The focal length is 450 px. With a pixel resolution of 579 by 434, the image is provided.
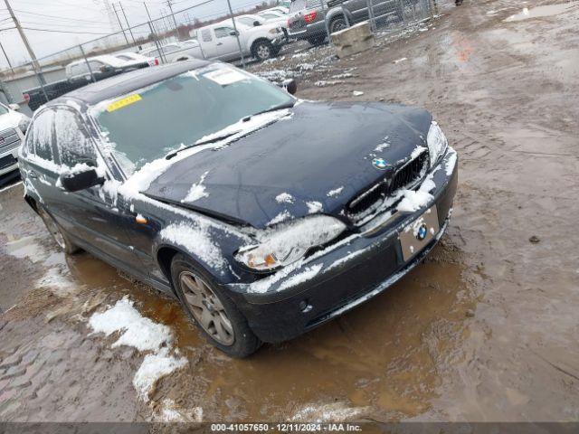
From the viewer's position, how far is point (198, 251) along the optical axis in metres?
2.38

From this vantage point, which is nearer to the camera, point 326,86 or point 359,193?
point 359,193

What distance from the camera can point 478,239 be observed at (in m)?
3.26

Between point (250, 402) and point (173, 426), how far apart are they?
442mm

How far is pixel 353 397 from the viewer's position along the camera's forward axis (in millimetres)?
2309

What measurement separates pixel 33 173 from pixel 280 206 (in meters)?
3.39

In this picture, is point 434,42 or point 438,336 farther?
point 434,42

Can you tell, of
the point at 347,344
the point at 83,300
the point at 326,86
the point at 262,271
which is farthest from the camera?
the point at 326,86

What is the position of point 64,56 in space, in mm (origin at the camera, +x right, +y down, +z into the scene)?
(-12529, -8949, 25125)

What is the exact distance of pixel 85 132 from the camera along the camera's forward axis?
10.9ft

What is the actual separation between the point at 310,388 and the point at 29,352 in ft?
8.18

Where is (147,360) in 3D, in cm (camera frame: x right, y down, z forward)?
(-96, 97, 305)

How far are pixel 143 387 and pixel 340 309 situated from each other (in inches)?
54.8

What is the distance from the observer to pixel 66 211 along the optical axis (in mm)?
4078

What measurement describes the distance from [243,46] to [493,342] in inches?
619

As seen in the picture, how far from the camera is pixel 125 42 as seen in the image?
917 inches

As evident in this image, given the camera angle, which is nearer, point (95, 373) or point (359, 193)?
point (359, 193)

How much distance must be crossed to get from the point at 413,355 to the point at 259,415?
34.9 inches

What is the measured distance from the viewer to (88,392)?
294cm

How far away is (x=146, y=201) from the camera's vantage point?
2.78 m

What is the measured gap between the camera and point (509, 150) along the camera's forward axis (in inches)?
174

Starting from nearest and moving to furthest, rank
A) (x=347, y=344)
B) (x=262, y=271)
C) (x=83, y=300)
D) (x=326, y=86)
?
(x=262, y=271) → (x=347, y=344) → (x=83, y=300) → (x=326, y=86)

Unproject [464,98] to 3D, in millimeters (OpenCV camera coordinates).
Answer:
(2465, -1675, 6348)
